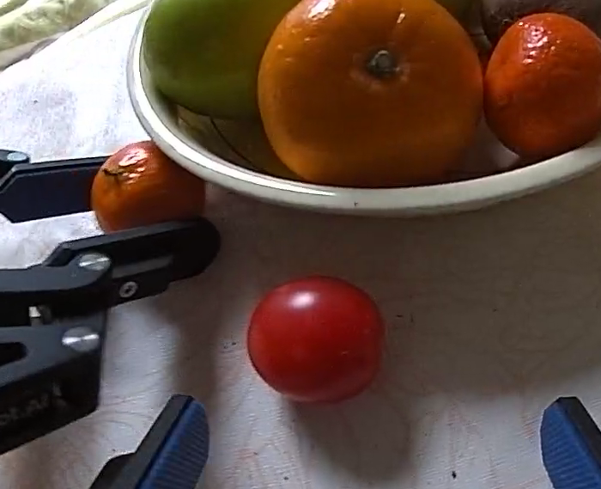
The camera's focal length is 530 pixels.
Estimate the real-world distance between the surface at column 534, row 84 and the surface at column 472, row 225. 4.7 centimeters
Estimate the real-world distance between the surface at column 289, row 320 and the surface at column 357, row 364. 1.9 centimeters
Estimate the real-world distance between the surface at column 233, row 483 and the surface at column 187, row 57. 12.1 centimeters
For this image, is the surface at column 534, row 84 less than 27 centimeters away from the camera? Return a boolean. true
Give the depth of the surface at column 233, row 483 relative to the camera. 12.9 centimeters
Where along the depth axis is the surface at column 187, row 57, counting from the camera? 14.8 centimeters
